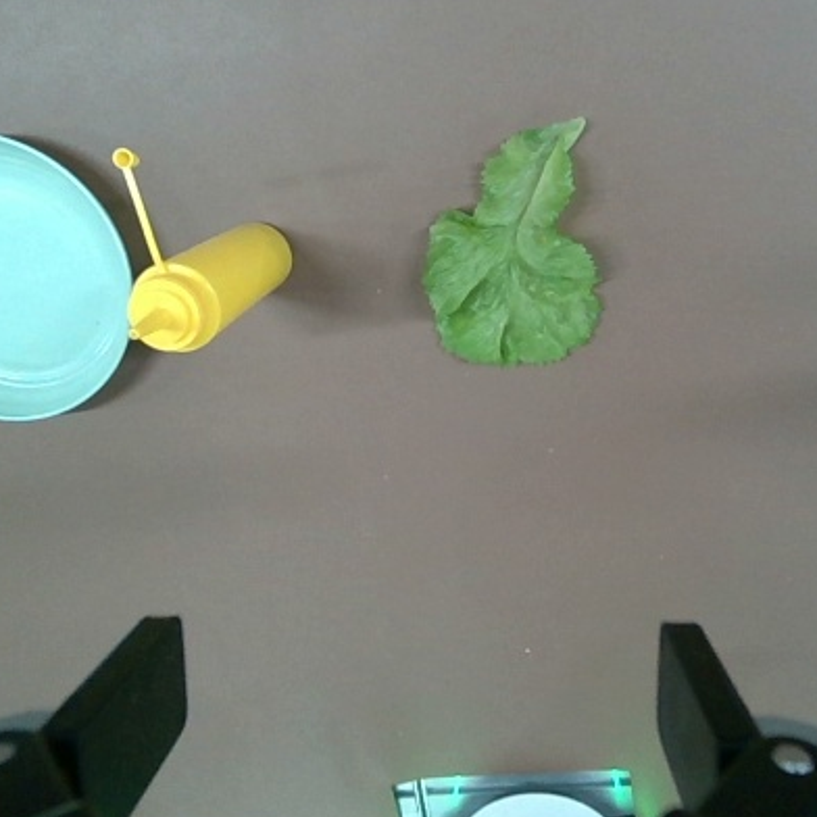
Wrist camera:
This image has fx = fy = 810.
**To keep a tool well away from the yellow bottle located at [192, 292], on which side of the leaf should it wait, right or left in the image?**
Right

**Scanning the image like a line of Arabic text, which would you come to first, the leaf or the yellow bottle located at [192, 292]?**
The leaf

